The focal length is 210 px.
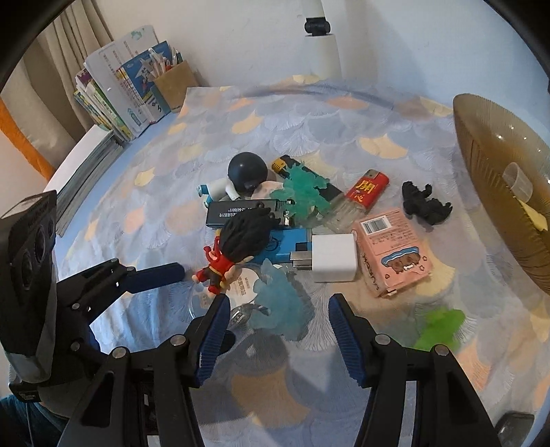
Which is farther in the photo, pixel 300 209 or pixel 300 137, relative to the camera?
pixel 300 137

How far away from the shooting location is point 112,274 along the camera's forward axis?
0.137 m

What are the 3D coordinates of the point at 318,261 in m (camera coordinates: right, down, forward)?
(0.026, 0.011, 0.129)

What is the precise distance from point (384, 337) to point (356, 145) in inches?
8.08

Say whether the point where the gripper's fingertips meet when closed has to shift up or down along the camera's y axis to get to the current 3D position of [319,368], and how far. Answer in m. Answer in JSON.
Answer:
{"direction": "down", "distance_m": 0.045}

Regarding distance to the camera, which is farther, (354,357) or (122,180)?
(122,180)

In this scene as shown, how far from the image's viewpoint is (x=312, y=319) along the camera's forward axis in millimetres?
137

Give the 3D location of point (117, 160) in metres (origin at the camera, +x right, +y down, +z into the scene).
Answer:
(-0.404, -0.211, 0.395)

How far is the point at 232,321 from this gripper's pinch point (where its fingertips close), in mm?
42

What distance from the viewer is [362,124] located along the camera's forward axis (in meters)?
0.214

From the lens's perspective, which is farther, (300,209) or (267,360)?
(300,209)

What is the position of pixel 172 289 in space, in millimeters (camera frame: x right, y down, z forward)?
(-96, 42, 174)

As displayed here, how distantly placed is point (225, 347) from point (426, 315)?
0.449 ft

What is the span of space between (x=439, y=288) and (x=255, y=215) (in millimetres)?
146

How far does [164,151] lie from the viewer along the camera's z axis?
0.314 m

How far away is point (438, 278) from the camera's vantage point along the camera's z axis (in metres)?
0.124

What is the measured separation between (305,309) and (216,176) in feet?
0.588

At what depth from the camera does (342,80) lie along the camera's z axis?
0.224 metres

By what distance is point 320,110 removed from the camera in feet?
0.751

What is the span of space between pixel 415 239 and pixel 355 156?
11.7cm

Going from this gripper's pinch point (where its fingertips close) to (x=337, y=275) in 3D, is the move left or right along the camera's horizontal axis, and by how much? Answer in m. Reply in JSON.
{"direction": "right", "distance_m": 0.038}

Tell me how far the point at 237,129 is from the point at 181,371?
305 mm

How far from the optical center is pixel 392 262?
0.122 meters

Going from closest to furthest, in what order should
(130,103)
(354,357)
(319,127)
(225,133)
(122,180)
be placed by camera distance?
1. (354,357)
2. (319,127)
3. (225,133)
4. (122,180)
5. (130,103)

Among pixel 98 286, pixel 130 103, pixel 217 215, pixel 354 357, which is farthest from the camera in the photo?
pixel 130 103

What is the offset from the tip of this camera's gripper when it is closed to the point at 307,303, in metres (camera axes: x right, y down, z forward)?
(0.020, 0.006, 0.014)

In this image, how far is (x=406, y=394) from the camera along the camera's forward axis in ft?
0.306
